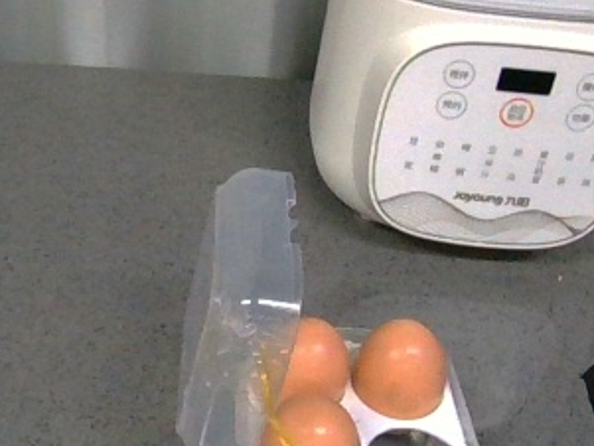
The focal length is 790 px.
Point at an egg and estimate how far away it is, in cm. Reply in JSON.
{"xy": [401, 366], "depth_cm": 35.2}
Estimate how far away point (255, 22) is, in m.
0.69
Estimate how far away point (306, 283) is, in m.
0.48
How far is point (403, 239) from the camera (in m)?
0.53
